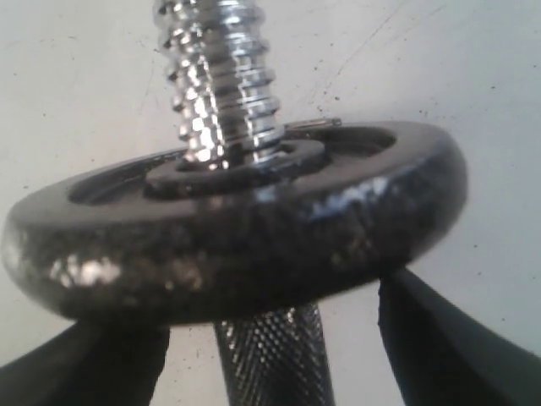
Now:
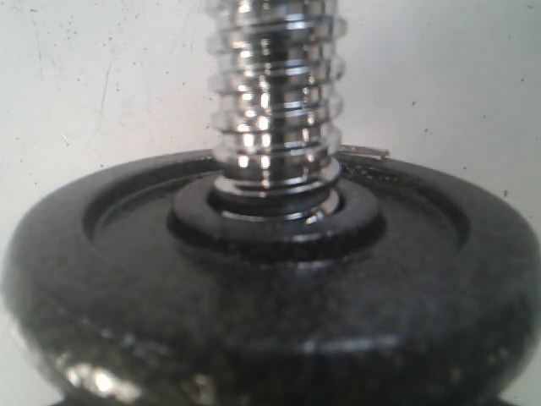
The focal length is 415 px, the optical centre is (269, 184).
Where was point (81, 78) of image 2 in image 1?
[174, 125]
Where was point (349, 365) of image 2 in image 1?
on the gripper
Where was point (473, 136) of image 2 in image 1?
[519, 293]
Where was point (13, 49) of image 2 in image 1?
[117, 76]
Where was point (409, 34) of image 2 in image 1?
[491, 183]
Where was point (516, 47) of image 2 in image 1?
out of view
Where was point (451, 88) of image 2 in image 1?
[513, 244]
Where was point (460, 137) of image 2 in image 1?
[507, 290]
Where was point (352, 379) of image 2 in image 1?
on the gripper
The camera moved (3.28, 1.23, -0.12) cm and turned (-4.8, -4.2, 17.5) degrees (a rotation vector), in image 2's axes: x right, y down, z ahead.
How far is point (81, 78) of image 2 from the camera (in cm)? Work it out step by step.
Same point in image 1: (174, 125)
Lens distortion: small
Corrected for the turn = (174, 125) rotated by (4.8, 4.2, -17.5) degrees = (186, 118)
Disparity in x = 186 − 81 = 105 px
Pixels from centre = 186 − 269 = -83 px
Depth = (focal length × move right − pixels from centre × move ahead) / disparity = (415 × 3.28 − (-83) × (-0.12)) / 105 = (1361.2 − 9.96) / 105 = 1351.24 / 105 = 12.9 cm
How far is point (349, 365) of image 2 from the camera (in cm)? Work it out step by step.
Same point in image 1: it moves with the camera, so can't triangulate
Depth ≈ 5.6 cm
